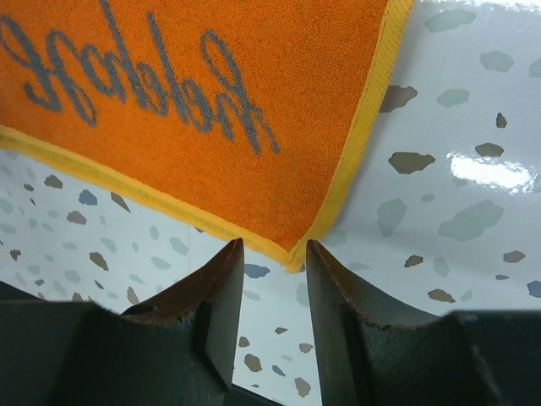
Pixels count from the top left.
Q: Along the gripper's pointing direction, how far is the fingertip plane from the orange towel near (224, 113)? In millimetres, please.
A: 61
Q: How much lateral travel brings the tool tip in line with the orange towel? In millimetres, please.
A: left: 25
